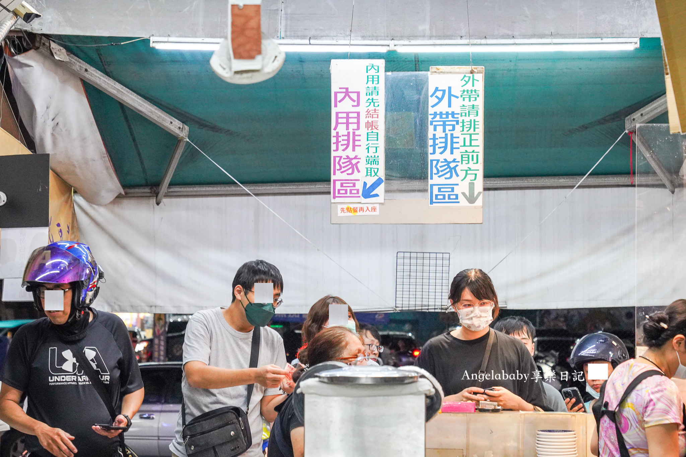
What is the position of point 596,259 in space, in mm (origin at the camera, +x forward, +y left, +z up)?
(5355, -2164, -266)

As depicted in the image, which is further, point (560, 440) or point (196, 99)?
point (196, 99)

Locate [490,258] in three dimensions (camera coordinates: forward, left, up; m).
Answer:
(5.38, -1.27, -0.26)

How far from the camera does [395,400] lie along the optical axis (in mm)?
1404

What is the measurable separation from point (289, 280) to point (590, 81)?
2853 mm

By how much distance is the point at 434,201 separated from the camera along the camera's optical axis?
12.0 feet

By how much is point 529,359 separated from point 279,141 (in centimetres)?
258

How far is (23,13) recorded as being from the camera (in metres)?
3.80

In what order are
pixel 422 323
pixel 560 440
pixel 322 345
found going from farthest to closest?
pixel 422 323 → pixel 560 440 → pixel 322 345

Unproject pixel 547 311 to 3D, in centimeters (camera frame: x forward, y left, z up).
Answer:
(743, -242, -98)

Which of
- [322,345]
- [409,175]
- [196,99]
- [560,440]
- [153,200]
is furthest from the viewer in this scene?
[153,200]

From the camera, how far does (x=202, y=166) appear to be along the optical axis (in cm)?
524

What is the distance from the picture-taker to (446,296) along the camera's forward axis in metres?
5.36

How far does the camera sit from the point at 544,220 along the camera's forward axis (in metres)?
5.18

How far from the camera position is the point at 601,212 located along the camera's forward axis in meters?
5.33

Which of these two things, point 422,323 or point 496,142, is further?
point 422,323

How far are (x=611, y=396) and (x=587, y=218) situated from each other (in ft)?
10.9

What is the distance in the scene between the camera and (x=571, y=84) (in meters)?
4.40

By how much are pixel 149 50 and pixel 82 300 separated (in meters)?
1.96

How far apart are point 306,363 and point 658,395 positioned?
52.0 inches

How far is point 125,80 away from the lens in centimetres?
440

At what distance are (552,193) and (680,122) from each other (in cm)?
346

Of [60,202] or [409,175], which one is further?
[60,202]
